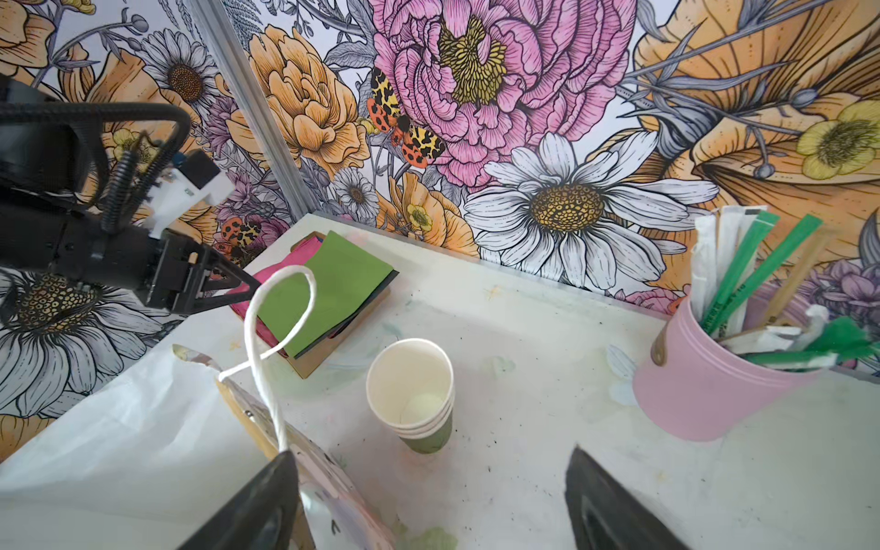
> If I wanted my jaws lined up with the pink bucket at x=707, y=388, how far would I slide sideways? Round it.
Right: 11 in.
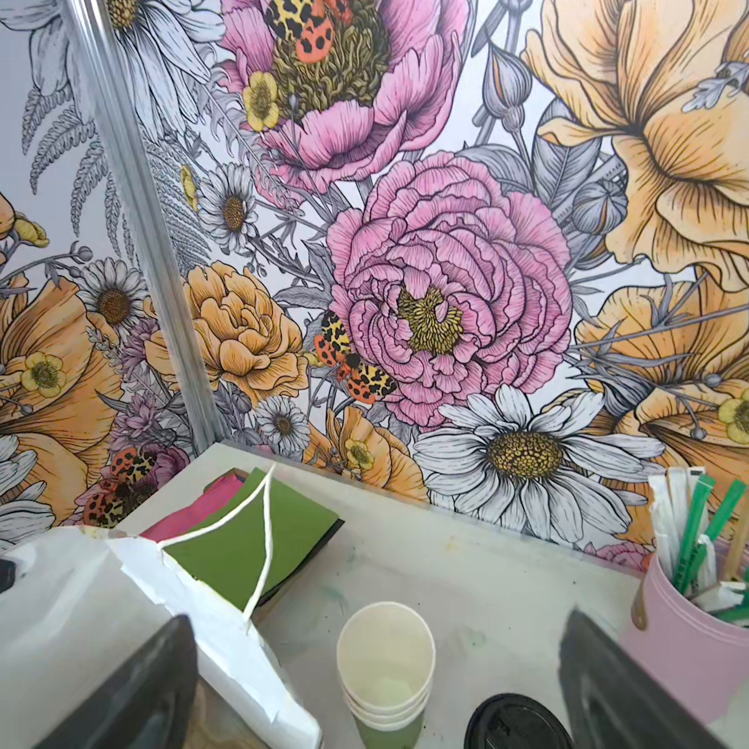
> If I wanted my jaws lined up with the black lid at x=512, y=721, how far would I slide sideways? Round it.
Right: 4 in.
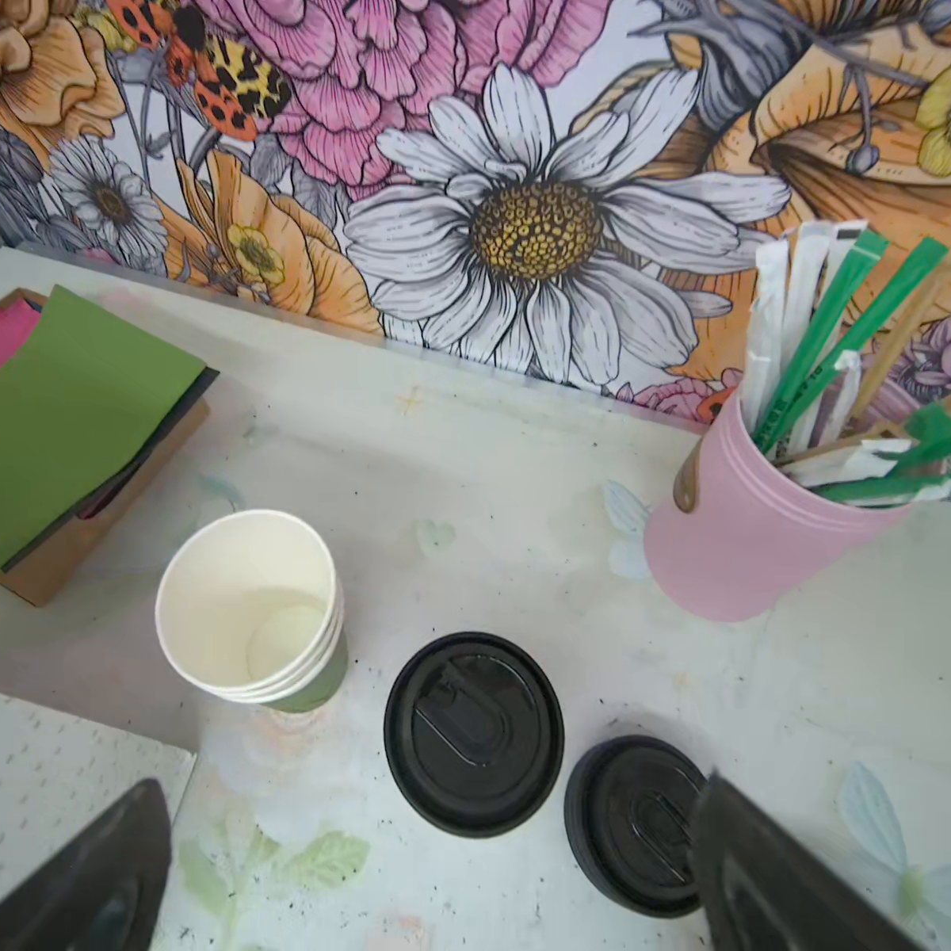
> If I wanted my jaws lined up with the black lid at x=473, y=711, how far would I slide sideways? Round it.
Right: 1 in.
